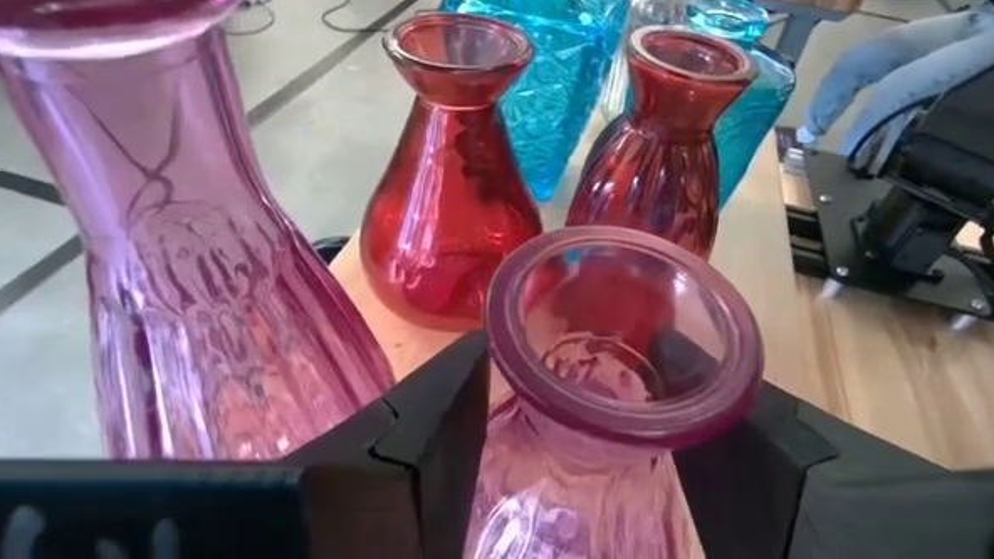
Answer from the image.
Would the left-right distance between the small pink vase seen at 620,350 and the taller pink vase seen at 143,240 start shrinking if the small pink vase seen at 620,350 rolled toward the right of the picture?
no
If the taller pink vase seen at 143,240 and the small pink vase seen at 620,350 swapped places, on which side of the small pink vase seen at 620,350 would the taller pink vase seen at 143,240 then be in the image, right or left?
right
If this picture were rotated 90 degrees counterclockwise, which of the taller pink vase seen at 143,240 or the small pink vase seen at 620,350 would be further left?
the taller pink vase
